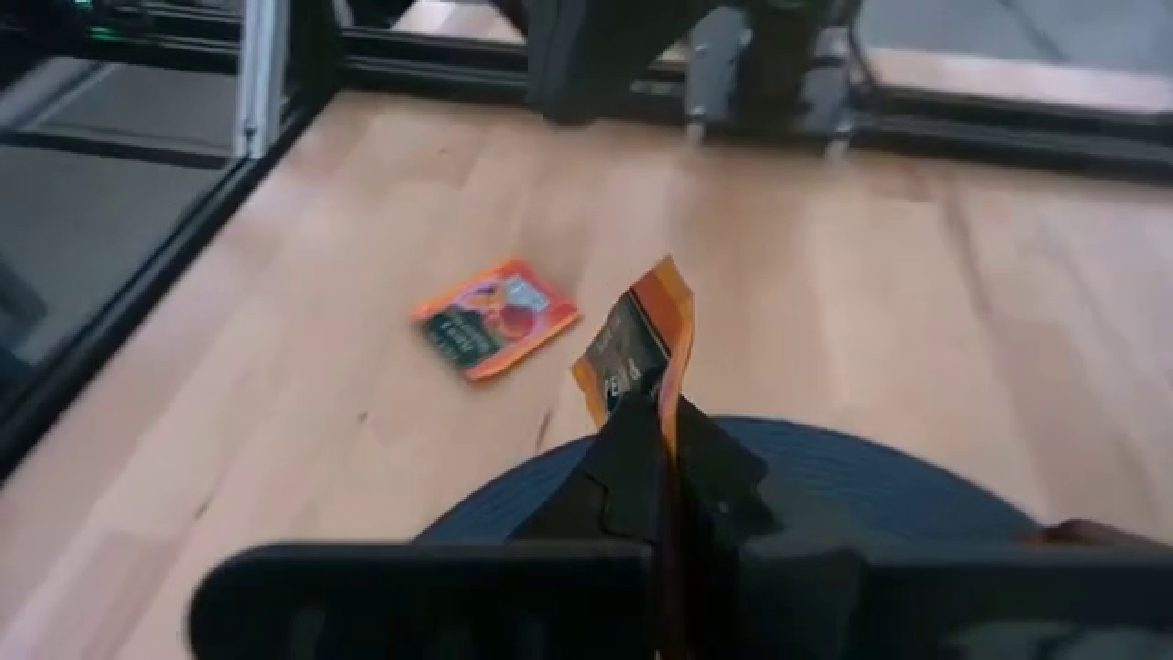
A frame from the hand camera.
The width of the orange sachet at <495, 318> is 7 centimeters.
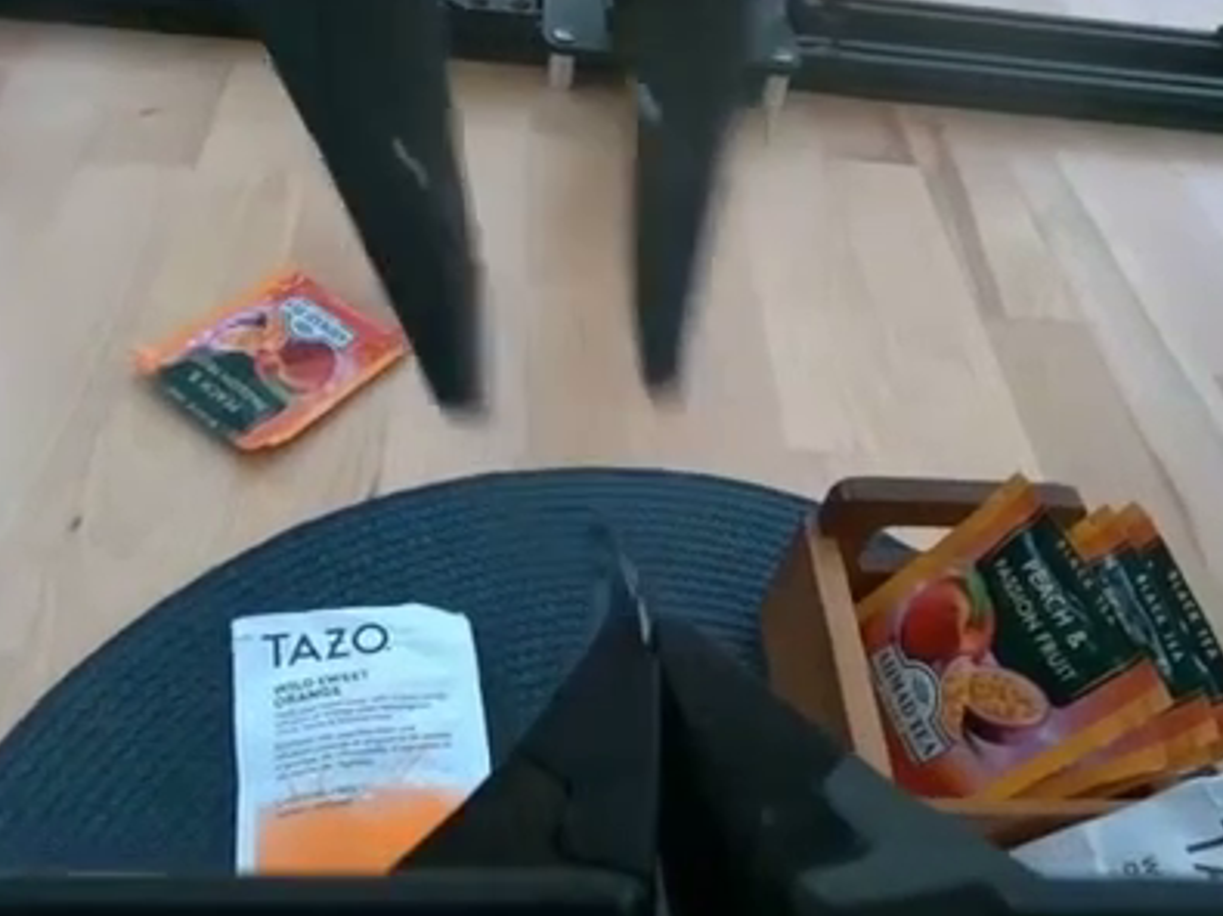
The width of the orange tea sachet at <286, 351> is 7 centimeters.
